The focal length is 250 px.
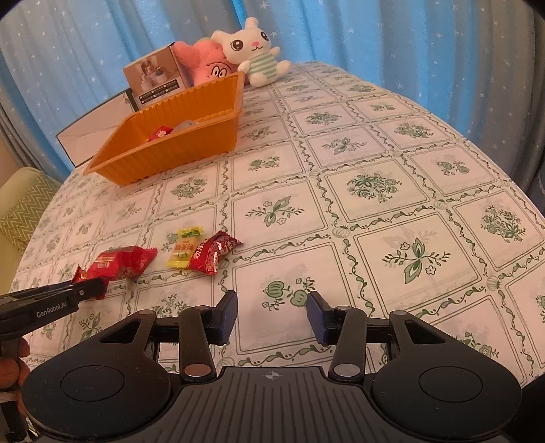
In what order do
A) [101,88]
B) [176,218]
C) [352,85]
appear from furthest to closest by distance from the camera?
[101,88] → [352,85] → [176,218]

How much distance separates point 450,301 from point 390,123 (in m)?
0.262

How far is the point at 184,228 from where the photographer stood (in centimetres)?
25.9

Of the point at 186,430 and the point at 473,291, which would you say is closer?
the point at 186,430

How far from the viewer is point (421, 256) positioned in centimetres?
17.0

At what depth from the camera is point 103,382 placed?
0.145 feet

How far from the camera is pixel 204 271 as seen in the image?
0.668ft

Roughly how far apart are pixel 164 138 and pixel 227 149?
0.091 m

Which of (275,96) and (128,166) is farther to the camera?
(275,96)

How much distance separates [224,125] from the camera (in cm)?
29.9

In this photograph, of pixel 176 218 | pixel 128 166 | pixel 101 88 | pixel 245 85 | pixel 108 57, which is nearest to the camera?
pixel 176 218

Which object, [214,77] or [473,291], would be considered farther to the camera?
[214,77]

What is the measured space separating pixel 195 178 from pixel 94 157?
21.1 cm

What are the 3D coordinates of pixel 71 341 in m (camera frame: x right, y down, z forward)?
(-0.218, 0.115, 0.194)

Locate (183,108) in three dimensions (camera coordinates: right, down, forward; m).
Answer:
(-0.176, -0.252, 0.439)

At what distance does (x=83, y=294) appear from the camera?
18.6 cm

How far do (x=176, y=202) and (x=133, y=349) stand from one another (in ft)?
0.842

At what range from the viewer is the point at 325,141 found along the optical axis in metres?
0.304

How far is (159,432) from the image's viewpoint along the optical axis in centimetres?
3.5

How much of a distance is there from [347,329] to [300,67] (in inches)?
28.81

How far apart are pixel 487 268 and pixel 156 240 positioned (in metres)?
0.316

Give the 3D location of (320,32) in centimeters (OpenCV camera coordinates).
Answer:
(15.3, -64.6, 60.8)

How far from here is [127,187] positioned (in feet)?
1.208
